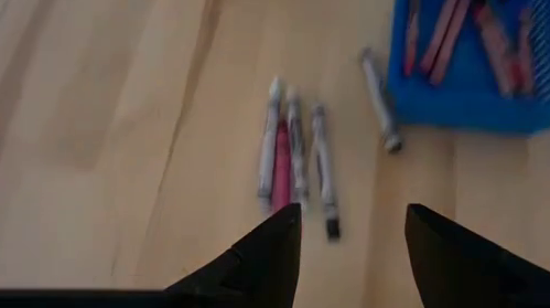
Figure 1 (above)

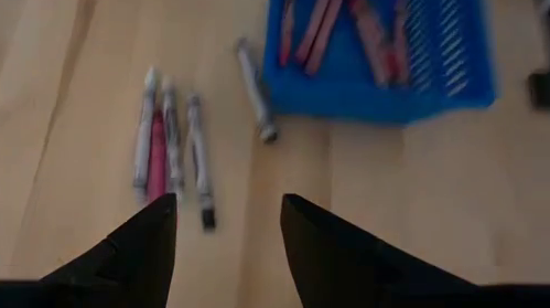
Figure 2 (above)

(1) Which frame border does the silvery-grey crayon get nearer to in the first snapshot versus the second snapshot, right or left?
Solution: Right
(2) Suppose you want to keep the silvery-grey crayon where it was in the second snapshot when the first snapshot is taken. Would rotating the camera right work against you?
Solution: No
